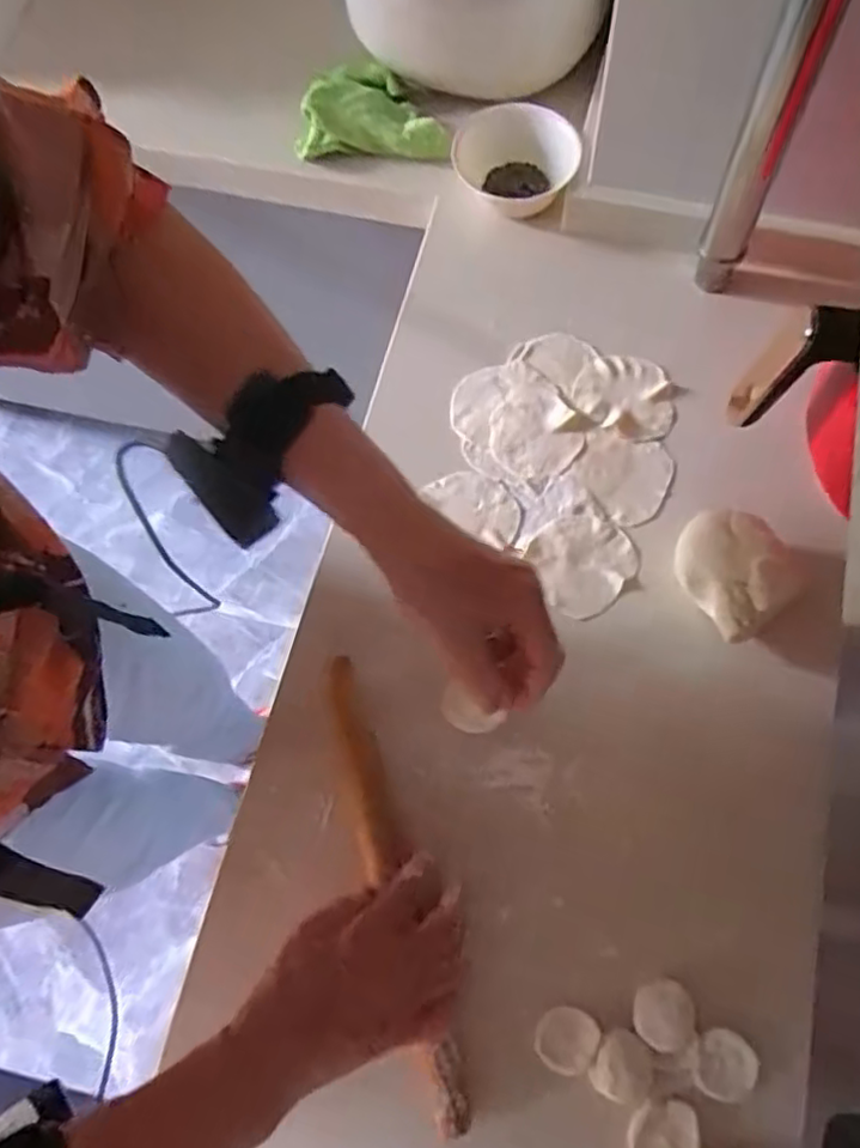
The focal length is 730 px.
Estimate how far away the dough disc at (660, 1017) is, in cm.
45.8
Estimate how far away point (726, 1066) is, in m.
0.447
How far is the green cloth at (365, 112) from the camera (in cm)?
70.9
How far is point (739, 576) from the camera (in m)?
0.501
